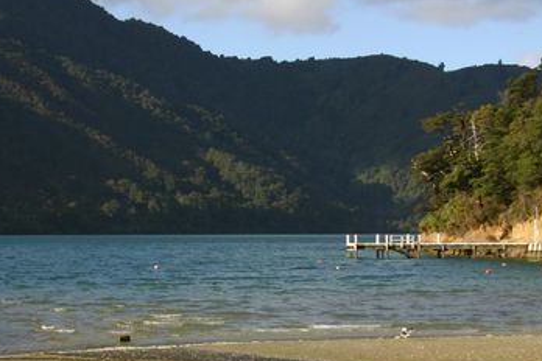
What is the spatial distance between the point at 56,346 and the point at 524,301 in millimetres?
25899

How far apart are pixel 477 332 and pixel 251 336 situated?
24.5 feet

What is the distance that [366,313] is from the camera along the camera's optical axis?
1689 inches

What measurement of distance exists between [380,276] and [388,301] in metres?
25.9

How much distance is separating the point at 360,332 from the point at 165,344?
7289mm

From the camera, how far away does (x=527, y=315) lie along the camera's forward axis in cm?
4178

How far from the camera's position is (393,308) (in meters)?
45.2

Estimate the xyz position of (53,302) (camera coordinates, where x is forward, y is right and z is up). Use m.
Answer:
(48.50, -9.85, -5.55)

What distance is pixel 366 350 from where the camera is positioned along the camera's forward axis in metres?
28.6

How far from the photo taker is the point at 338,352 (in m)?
28.4

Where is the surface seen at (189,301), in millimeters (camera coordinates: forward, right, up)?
(49743, -3795, -5608)

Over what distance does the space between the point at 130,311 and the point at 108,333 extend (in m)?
8.97

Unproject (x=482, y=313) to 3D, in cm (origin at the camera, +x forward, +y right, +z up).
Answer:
(4281, 838, -530)

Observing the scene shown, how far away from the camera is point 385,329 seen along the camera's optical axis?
36097mm

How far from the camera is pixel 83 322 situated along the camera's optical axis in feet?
125

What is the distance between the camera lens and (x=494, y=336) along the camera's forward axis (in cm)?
3226

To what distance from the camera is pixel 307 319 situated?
132 feet
